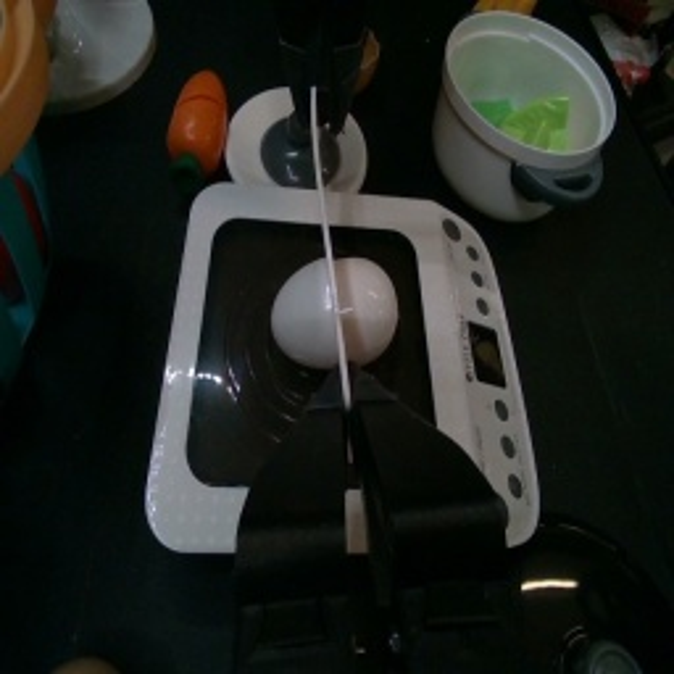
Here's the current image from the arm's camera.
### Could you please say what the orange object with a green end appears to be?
A toy carrot

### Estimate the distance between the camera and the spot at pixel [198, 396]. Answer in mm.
Approximately 204 millimeters.

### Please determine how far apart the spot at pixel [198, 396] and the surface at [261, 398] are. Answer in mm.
Approximately 31 millimeters.

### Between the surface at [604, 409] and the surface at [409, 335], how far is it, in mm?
Approximately 145 millimeters.

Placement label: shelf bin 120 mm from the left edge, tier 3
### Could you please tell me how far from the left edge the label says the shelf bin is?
120 mm

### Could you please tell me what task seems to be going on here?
A gripper seems to be reaching for a white, egg-like object on a toy cooktop.

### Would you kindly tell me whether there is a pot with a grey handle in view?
Yes, there is.

